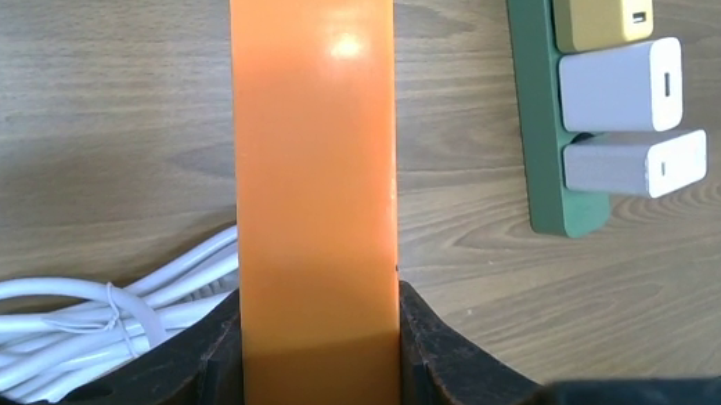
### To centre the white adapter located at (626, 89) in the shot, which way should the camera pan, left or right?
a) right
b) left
a)

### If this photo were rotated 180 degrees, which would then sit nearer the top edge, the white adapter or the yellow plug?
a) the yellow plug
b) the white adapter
b)

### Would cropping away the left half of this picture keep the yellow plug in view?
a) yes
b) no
a)

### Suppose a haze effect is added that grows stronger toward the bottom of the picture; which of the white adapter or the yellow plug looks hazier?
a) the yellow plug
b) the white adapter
b)

